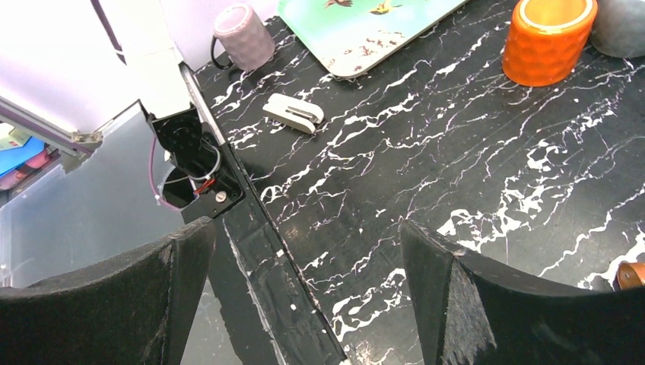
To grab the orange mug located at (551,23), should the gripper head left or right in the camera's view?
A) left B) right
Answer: B) right
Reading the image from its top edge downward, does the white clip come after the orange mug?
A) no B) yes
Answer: B) yes
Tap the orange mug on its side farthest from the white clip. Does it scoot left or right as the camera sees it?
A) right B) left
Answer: B) left
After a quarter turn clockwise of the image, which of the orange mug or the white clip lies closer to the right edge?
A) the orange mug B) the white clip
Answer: A) the orange mug
